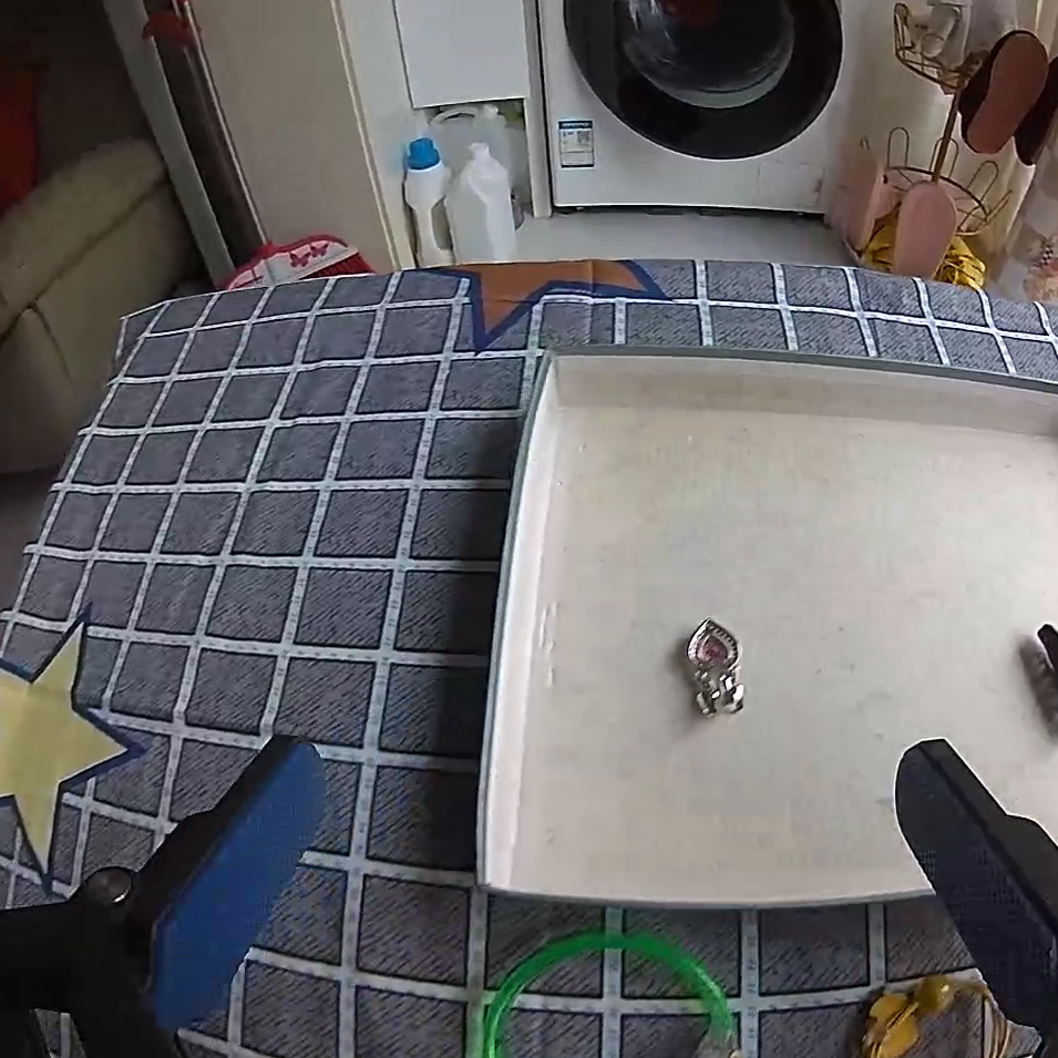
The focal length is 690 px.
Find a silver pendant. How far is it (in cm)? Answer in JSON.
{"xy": [717, 669], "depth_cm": 22.6}
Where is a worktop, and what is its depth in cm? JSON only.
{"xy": [290, 553], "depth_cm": 26.6}
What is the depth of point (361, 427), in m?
0.30
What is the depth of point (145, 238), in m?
0.90
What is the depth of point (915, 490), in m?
0.27
